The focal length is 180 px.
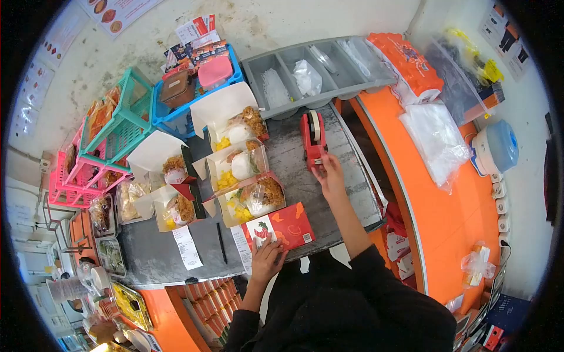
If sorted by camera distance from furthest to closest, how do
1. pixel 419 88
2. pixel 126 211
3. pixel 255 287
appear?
pixel 126 211 > pixel 419 88 > pixel 255 287

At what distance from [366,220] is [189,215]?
549 mm

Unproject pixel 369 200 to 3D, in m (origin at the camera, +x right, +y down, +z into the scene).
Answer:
(0.265, 0.060, 0.502)

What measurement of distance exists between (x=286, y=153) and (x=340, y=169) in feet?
0.62

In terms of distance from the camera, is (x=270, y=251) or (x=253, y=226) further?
(x=253, y=226)

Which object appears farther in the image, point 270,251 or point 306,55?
point 306,55

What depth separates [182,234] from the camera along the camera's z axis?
0.55 meters

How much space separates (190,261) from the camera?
0.53 m

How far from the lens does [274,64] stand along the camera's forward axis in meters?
0.60

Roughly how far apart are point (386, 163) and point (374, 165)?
1.732ft

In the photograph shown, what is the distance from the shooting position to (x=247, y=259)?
51.6 cm

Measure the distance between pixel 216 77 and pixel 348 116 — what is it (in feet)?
2.87

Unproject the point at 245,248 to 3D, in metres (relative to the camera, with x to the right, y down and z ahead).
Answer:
(-0.114, 0.210, 0.525)

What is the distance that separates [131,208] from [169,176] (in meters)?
0.26

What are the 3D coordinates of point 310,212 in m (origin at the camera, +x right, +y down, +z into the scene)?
(0.083, 0.094, 0.528)

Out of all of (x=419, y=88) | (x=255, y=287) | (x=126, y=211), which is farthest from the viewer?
(x=126, y=211)

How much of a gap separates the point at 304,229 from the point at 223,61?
1.683 ft

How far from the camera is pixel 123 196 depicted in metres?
0.56

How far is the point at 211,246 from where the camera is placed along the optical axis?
0.54 metres

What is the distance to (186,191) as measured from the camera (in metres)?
0.47

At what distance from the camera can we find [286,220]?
464 mm

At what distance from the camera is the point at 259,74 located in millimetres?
619
